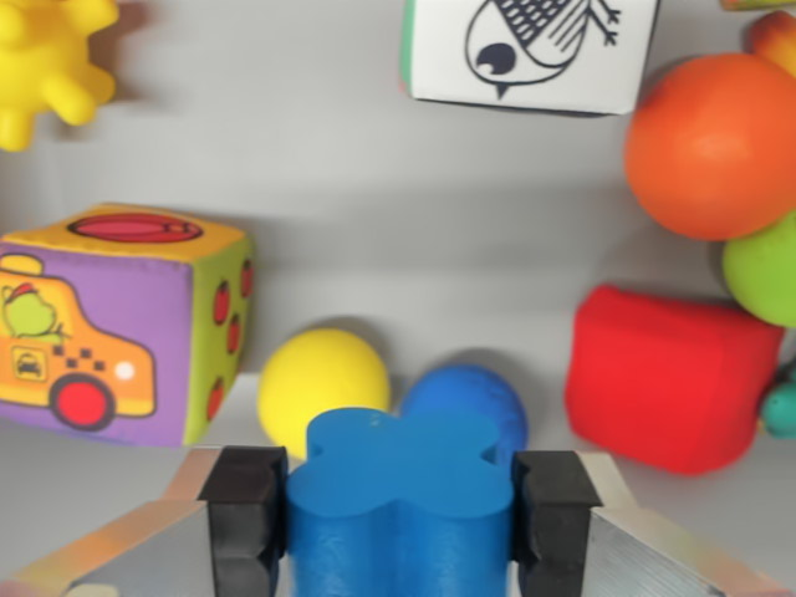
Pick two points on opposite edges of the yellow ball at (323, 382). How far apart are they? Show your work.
Physical span ≈ 5.9 cm
Opposite edges: (260, 420), (375, 352)
Apparent span = √((375 - 260)² + (420 - 352)²) = 134 px
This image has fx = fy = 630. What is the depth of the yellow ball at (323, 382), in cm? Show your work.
Depth = focal length × physical span / apparent span = 630 × 5.9 / 134 = 27.7 cm
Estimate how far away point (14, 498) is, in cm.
30.1
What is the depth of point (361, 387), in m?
0.275
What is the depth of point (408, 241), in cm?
30.6
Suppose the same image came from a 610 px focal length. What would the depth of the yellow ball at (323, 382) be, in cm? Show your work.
Depth = focal length × physical span / apparent span = 610 × 5.9 / 134 = 26.9 cm
